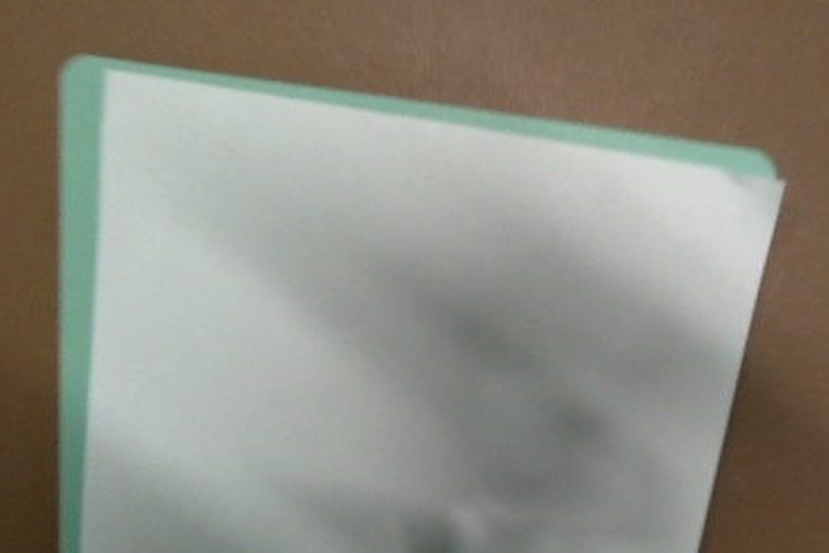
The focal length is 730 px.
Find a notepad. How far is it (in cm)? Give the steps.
Location: (386, 343)
Edges: (61, 403), (730, 403)
Size in the image = 730 − 61 = 669 px
Real size ≈ 22.5 cm
Depth = focal length × real size ÷ size in the image = 730 × 22.5 ÷ 669 = 24.6 cm
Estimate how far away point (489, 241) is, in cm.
22.9
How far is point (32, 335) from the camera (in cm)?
24.4
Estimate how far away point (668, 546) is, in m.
0.246
